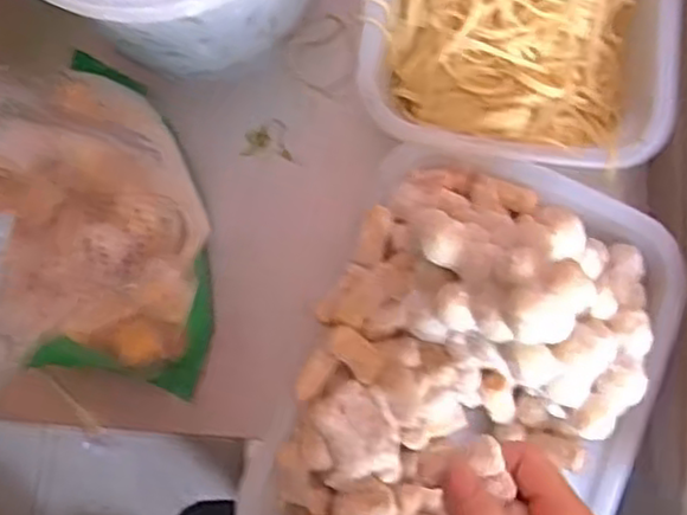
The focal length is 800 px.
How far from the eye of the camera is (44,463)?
1.364 m

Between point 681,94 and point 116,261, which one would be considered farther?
point 681,94

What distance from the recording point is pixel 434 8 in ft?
1.763

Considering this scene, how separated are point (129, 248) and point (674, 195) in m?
0.354

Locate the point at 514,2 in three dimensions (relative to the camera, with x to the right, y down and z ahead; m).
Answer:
(0.117, -0.175, 0.531)

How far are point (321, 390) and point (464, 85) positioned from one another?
228mm

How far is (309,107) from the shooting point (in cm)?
61.1

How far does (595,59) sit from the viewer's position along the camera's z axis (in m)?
0.561

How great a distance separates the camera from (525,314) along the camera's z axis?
380mm

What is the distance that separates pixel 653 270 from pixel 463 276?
6.65 inches

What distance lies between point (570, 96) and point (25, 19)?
0.407 m

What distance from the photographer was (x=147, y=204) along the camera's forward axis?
45.0 centimetres

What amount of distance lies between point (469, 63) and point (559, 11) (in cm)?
7.1

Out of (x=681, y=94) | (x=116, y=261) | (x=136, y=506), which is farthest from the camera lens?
(x=136, y=506)

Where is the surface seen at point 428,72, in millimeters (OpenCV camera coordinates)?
(60, -132, 556)

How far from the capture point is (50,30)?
0.595 m

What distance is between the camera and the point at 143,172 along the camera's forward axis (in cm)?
44.5

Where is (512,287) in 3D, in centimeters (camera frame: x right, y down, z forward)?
(8.3, 1.4, 39.1)

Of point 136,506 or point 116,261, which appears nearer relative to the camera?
point 116,261

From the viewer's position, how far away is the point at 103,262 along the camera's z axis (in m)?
0.434

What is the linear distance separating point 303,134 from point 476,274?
0.254 metres

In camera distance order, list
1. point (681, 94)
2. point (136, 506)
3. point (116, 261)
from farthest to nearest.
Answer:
point (136, 506), point (681, 94), point (116, 261)
